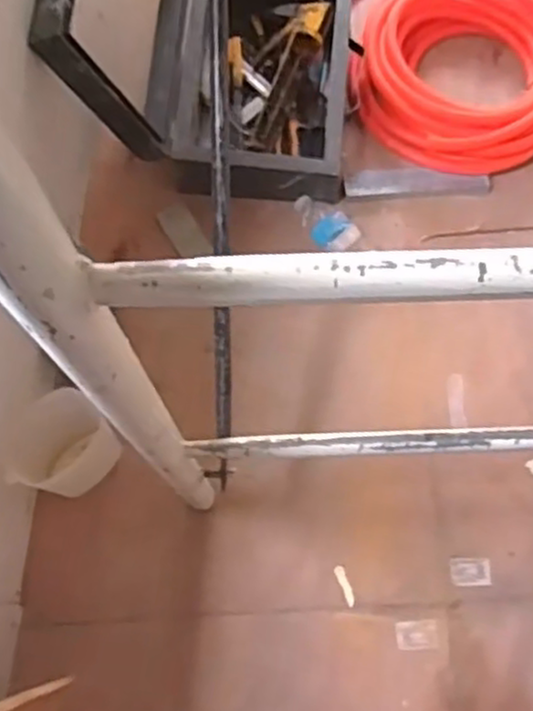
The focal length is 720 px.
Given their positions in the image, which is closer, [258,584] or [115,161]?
[258,584]

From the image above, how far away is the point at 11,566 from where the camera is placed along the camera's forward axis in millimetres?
1049

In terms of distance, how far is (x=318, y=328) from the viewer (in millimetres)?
1202

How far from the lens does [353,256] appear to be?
13.77 inches

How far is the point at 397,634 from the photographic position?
1082 millimetres

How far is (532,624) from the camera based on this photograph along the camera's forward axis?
109.4 centimetres

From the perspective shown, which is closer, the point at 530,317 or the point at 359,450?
the point at 359,450

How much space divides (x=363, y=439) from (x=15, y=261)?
520mm

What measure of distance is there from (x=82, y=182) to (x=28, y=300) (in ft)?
3.441

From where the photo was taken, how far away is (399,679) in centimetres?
105.8

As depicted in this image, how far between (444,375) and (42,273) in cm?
98.3

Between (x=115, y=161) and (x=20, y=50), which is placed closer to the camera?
(x=20, y=50)

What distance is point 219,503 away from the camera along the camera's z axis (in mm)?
1134

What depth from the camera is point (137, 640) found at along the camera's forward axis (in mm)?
1077

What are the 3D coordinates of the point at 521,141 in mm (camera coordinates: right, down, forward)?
(449, -375, 1288)

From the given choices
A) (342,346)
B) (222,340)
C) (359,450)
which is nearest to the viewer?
(359,450)

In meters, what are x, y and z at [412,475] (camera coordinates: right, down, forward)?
(0.238, 0.195, 1.160)

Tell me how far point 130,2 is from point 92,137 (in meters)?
0.228

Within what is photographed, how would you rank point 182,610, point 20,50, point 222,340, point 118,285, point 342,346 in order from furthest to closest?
point 342,346
point 182,610
point 20,50
point 222,340
point 118,285

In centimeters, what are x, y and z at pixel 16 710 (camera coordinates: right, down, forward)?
(-27.3, 38.9, 77.6)

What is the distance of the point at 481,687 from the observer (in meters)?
1.057

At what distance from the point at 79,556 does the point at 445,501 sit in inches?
23.01

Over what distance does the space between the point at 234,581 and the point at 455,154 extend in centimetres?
82.2
